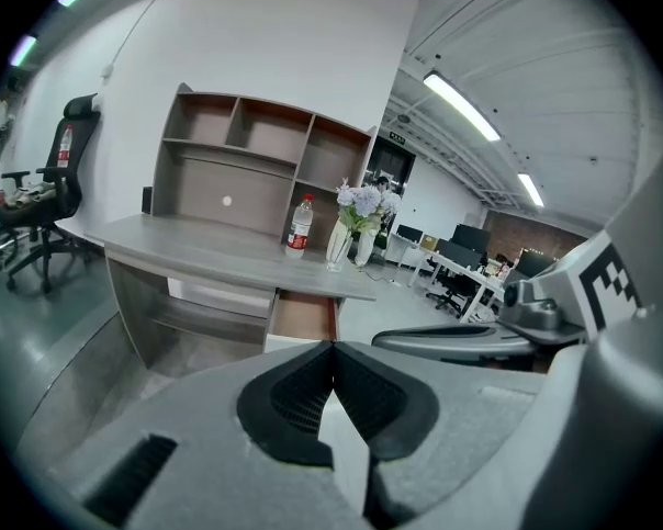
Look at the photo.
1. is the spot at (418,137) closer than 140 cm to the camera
No.
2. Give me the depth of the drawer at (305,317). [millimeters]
513 mm.
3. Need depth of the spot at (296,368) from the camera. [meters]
0.073 m.
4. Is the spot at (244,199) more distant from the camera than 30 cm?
Yes.
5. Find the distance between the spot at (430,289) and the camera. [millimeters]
3076 mm.
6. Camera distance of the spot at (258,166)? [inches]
24.9 in.
